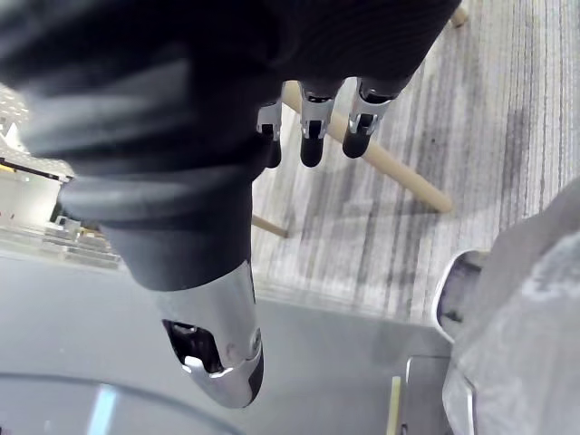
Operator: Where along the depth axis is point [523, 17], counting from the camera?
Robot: Maybe 523 millimeters.
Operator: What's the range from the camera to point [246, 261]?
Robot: Somewhere near 67 millimeters.
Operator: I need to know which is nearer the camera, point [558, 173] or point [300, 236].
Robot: Point [558, 173] sits closer.
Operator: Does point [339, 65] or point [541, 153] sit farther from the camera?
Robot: It's point [541, 153].
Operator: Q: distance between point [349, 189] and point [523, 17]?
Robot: That's roughly 486 millimeters.
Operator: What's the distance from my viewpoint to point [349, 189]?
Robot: It's roughly 746 millimeters from the lens.
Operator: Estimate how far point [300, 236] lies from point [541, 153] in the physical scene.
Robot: Around 560 millimeters, point to point.
